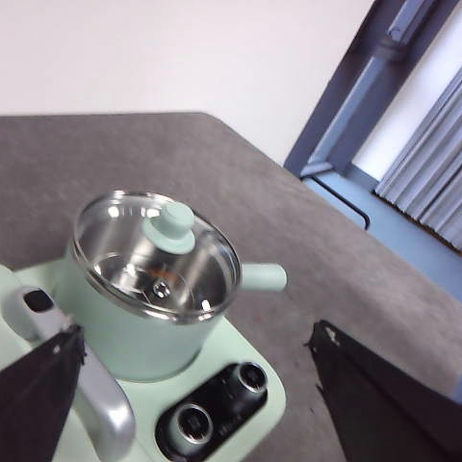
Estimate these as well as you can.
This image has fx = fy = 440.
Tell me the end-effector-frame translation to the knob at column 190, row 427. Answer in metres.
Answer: 0.008 m left, 0.198 m down, 0.167 m forward
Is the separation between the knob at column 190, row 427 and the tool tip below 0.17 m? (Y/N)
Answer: N
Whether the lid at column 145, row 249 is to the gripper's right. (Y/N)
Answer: N
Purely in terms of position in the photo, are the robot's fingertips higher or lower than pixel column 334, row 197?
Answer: lower
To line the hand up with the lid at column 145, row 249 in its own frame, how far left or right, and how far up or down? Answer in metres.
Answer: 0.047 m left, 0.077 m down
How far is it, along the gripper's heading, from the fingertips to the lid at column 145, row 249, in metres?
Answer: 0.245 m
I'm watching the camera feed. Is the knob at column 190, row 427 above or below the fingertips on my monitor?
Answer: below
